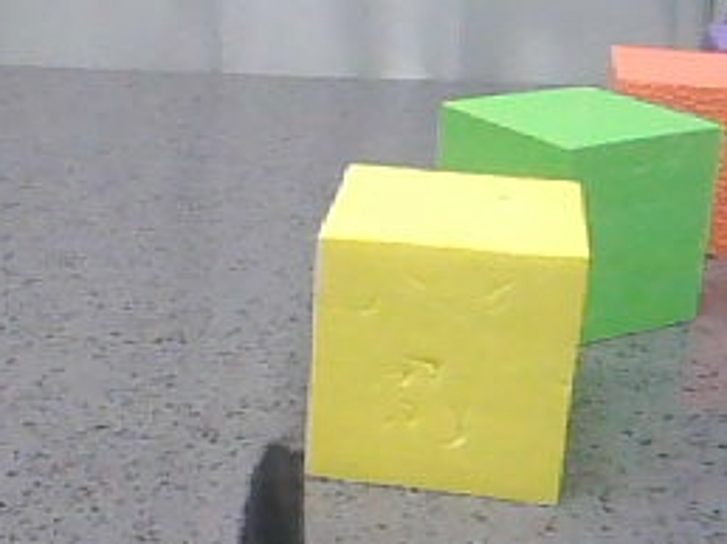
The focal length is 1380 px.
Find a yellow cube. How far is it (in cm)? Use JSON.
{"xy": [449, 277], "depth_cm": 30.5}
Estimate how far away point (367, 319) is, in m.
0.312
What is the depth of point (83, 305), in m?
0.430
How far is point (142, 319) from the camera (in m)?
0.421
